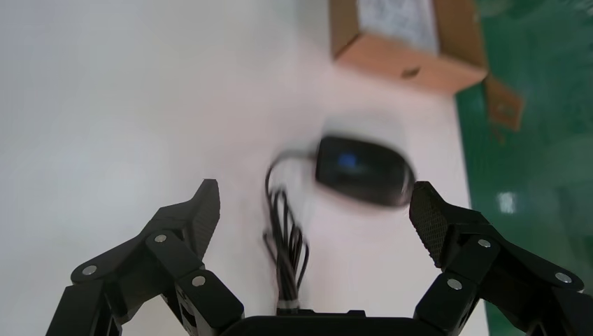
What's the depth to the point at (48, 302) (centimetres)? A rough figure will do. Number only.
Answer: 20
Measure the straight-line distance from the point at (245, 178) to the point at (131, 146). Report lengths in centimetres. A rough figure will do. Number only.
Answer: 9
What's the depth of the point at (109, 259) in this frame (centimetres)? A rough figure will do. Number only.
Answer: 9
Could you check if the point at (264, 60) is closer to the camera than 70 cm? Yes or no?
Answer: yes
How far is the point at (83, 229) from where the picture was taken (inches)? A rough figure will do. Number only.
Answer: 9
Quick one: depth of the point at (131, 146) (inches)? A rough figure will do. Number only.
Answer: 9
